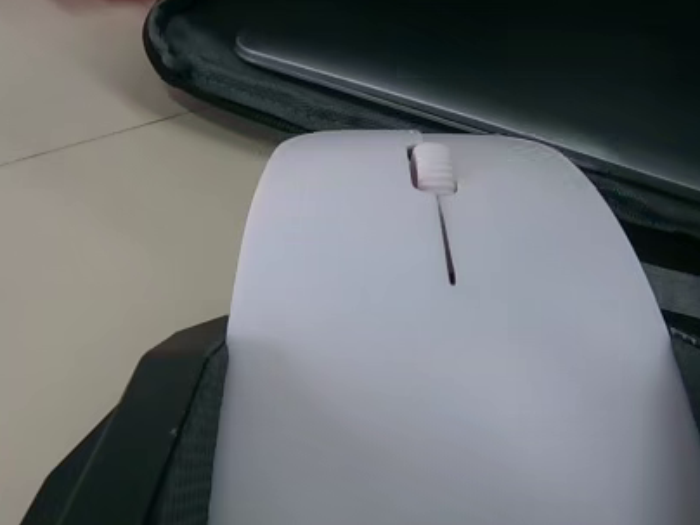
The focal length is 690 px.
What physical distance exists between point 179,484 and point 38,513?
0.012m

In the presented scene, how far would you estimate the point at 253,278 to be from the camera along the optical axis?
92 mm

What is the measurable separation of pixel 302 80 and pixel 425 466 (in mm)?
166

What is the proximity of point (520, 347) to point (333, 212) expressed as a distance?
0.118 feet

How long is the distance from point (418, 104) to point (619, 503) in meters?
0.153

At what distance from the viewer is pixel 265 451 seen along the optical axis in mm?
75

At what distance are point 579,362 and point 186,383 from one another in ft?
0.152

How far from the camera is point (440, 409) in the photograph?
0.077 m

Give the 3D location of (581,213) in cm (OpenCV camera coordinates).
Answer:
(3.6, -0.8, 10.4)

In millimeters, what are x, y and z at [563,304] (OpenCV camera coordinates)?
(28, 5, 88)

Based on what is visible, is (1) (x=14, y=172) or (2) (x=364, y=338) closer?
(2) (x=364, y=338)

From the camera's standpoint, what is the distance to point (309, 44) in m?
0.220

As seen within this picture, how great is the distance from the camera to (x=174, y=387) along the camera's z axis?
75 mm

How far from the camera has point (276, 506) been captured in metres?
0.071

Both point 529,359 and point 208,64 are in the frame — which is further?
point 208,64

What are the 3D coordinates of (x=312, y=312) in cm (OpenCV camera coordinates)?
(-0.5, 0.6, 8.7)

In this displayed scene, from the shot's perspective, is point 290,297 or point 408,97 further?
point 408,97

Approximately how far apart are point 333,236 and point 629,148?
124mm

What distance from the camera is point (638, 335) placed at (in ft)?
0.276

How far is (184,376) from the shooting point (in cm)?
7.7

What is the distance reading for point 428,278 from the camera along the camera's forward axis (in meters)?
0.091
